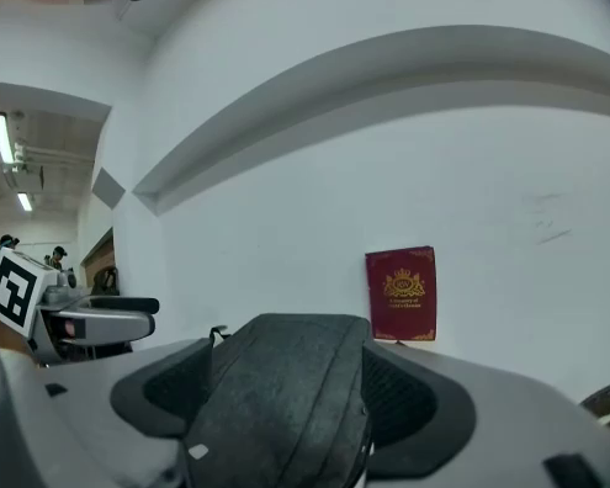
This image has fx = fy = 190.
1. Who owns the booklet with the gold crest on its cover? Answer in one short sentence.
The photo can't tell us who owns the booklet.
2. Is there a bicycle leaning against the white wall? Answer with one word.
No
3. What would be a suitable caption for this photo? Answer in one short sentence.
A gripper's view of a dark bag-like object and a dark red booklet against a white background.
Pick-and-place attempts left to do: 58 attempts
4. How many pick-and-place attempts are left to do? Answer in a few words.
58 attempts
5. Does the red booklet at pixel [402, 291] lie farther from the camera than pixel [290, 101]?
no
